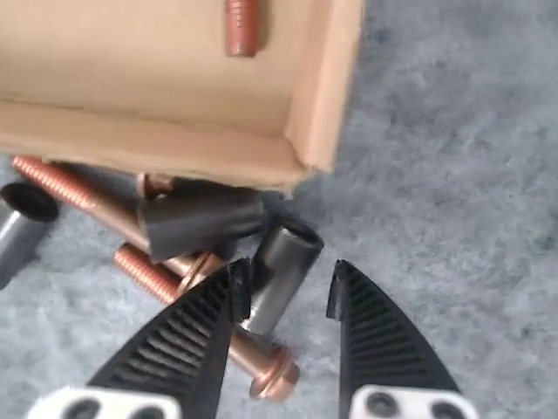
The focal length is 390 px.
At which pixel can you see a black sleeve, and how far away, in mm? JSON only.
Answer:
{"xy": [203, 224], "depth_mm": 115}

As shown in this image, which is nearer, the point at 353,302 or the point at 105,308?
the point at 353,302

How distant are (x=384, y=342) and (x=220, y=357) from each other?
42mm

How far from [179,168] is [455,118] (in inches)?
3.37

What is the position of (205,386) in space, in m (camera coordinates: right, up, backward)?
(-0.018, -0.039, -0.087)

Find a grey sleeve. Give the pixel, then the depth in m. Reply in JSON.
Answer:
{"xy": [281, 259], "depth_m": 0.119}

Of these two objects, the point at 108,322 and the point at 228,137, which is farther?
the point at 108,322

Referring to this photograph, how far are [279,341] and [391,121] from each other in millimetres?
86

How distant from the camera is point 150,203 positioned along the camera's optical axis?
4.47 inches

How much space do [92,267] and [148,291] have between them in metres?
0.025

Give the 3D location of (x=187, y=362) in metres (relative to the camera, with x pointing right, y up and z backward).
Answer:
(-0.022, -0.034, -0.087)

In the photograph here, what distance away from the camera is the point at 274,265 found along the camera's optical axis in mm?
119

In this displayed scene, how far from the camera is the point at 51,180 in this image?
0.414 feet

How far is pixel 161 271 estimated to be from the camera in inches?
5.14

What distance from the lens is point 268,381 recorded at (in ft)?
0.438

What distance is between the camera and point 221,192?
0.117 meters

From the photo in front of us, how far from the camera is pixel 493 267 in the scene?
133mm

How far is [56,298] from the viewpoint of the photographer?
0.143m
